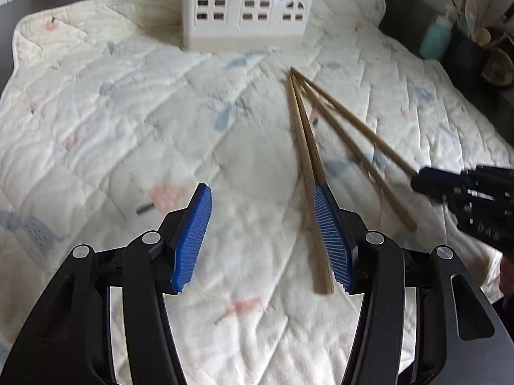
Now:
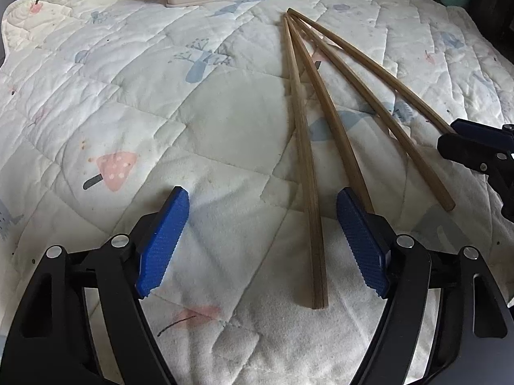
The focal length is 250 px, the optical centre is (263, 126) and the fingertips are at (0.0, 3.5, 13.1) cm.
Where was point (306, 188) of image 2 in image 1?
[312, 215]
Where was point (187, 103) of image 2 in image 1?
[219, 148]
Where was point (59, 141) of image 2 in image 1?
[102, 171]
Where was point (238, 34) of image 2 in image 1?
[252, 89]
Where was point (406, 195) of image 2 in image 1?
[380, 221]
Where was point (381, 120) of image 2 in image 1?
[363, 167]
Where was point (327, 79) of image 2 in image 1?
[324, 134]
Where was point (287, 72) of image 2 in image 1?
[294, 127]
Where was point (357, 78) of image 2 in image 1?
[346, 134]
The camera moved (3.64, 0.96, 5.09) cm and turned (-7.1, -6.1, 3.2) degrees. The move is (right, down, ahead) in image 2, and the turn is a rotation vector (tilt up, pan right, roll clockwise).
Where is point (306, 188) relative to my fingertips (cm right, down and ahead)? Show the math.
Match in image 1: (312, 215)
Lens distortion: too large to triangulate
Estimated depth ≈ 12.4 cm
Right of the camera = (x - centre x) * depth / focal length = (306 - 263) * 12.4 / 250 = 2.1 cm
Down from the camera = (y - centre y) * depth / focal length = (188 - 126) * 12.4 / 250 = 3.1 cm
Offset = (right, down, depth) - fingertips = (2.1, 3.1, 12.4) - (0.0, 3.5, 13.1) = (2.1, -0.4, -0.7) cm
Would closing now pinch that exact spot? maybe
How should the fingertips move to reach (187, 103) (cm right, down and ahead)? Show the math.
Match in image 1: (219, 148)
Lens distortion: small
With the camera's turn undone = (219, 148) rotated by (7.1, 6.1, -3.2) degrees = (247, 119)
Shift in x = 247 - 187 = 60 px
Pixels from centre = 247 - 263 = -16 px
Depth = (focal length * move right - pixels from centre * move ahead) / shift = (250 * 3.64 - (-16) * 5.09) / 60 = (910 - (-81.44)) / 60 = 991.44 / 60 = 16.5 cm
Right of the camera ≈ -5.2 cm
Down from the camera ≈ -1.6 cm
Offset = (right, down, depth) - fingertips = (-5.2, -1.6, 16.5) - (0.0, 3.5, 13.1) = (-5.2, -5.1, 3.4) cm
Would closing now pinch that exact spot? no
